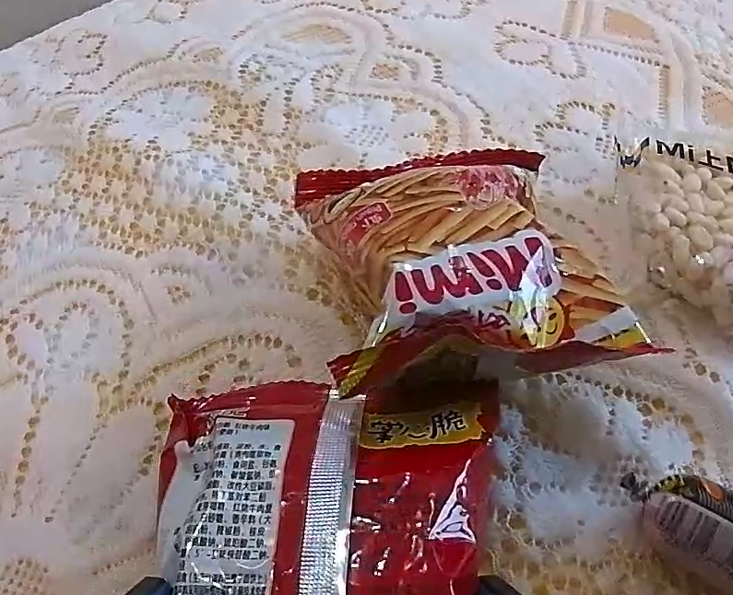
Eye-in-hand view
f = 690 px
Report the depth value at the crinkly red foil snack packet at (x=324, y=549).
12.5 centimeters.
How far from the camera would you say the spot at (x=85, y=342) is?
21.3 centimeters.
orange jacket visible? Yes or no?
No.
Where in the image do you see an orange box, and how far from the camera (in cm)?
Not in view.
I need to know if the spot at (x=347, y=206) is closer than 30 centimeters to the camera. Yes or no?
Yes.
